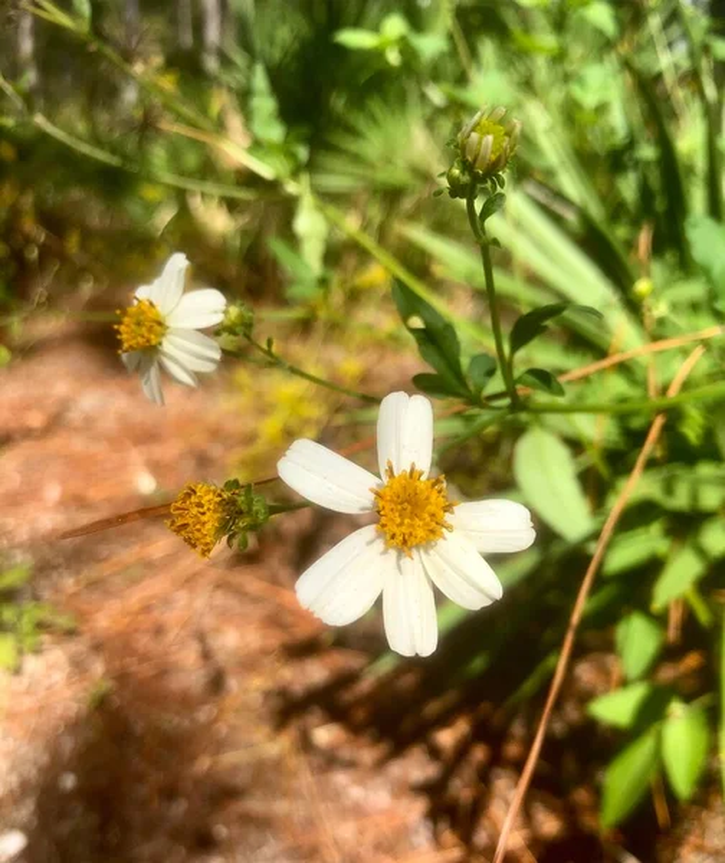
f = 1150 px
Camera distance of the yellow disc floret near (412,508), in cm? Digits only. 14.3
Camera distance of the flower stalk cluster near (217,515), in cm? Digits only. 14.4
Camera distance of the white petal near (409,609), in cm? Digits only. 13.9
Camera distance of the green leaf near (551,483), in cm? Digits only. 18.8
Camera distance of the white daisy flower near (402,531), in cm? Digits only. 14.2
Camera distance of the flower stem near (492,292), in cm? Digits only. 14.2
